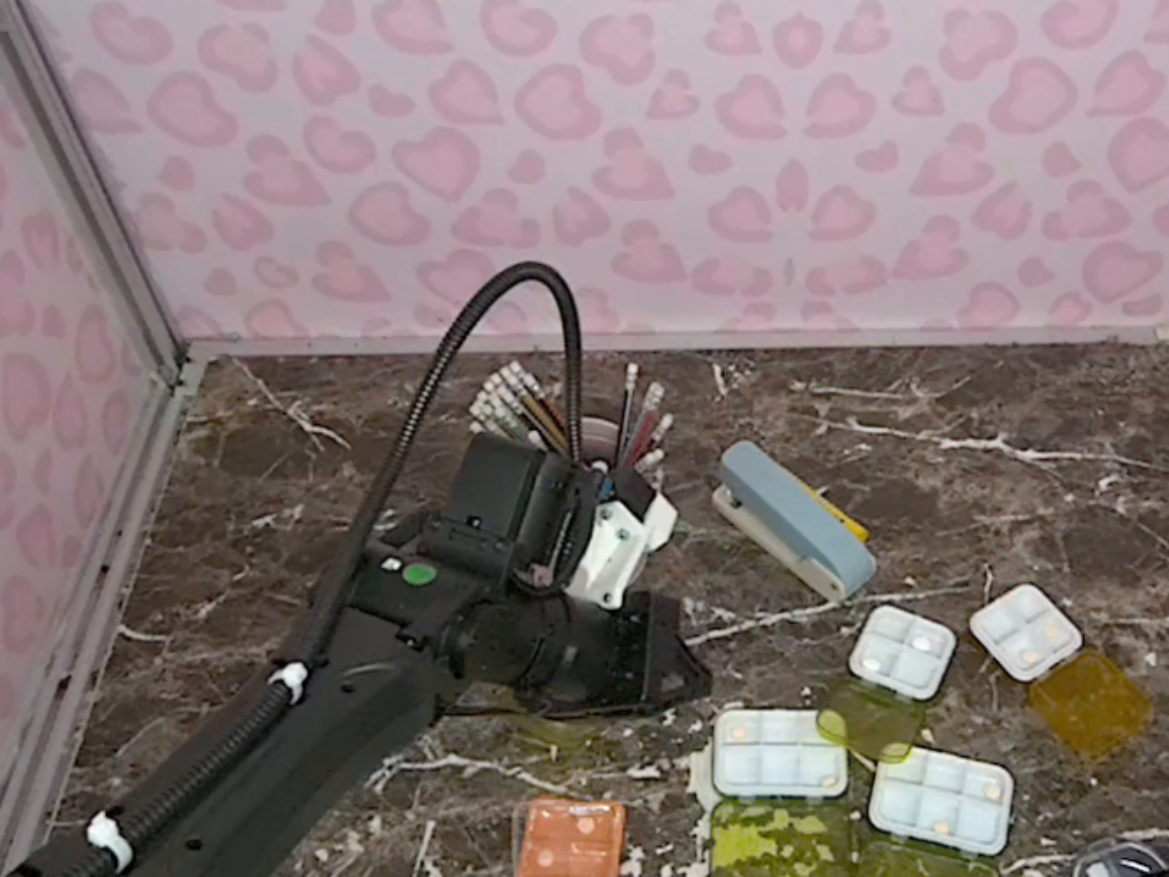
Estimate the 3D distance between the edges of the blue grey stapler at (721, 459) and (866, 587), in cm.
15.8
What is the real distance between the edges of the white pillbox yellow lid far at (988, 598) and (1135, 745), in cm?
15.3
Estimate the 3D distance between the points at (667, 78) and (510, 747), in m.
0.543
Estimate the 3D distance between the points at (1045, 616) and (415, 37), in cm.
67.3
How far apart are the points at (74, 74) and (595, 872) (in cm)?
74.8
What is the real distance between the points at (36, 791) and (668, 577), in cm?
50.4
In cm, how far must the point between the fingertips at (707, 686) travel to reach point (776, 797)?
15.6
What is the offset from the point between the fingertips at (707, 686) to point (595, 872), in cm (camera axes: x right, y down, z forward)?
-7.8, 14.1, 7.7
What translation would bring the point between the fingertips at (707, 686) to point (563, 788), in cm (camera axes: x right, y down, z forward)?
-10.6, 9.7, 12.9
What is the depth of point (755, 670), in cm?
101.7
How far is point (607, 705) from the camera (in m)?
0.732
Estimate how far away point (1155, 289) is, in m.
1.237
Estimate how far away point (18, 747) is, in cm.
103.5
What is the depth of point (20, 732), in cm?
103.9
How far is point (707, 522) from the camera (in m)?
1.101
